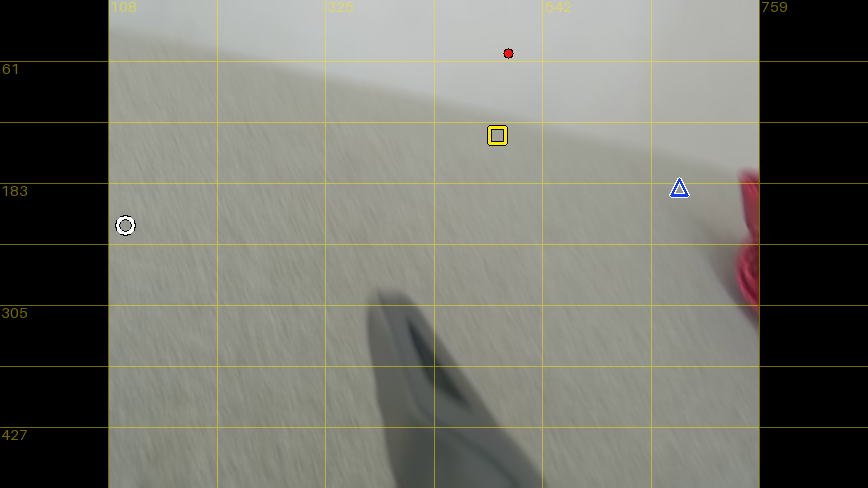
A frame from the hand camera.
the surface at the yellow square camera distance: 452mm
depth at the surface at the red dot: 676mm
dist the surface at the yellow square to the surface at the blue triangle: 152mm
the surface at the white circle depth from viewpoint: 212mm
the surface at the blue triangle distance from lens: 533mm
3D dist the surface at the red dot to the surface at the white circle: 522mm
